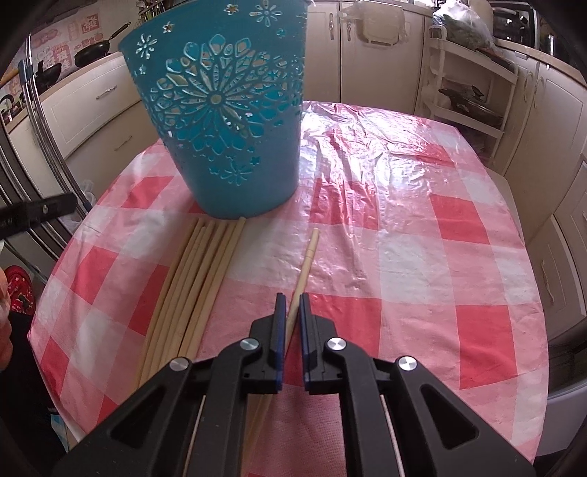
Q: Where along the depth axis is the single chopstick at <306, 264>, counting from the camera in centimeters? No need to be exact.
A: Around 15 centimeters.
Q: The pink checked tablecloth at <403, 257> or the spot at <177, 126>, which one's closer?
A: The spot at <177, 126>.
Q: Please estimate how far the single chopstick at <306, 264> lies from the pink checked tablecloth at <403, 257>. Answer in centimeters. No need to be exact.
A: Around 7 centimeters.
